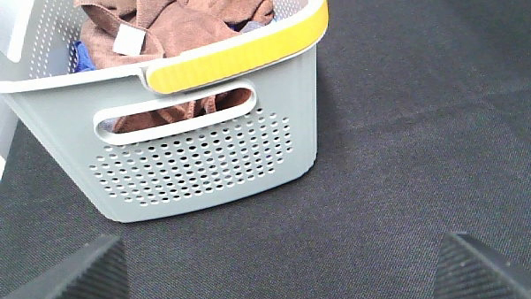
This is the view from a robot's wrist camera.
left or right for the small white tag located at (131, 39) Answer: I'm going with left.
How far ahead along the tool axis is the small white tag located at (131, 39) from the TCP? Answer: 389 millimeters from the fingertips.
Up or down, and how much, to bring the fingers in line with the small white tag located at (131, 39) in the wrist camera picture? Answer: 16 millimeters up.
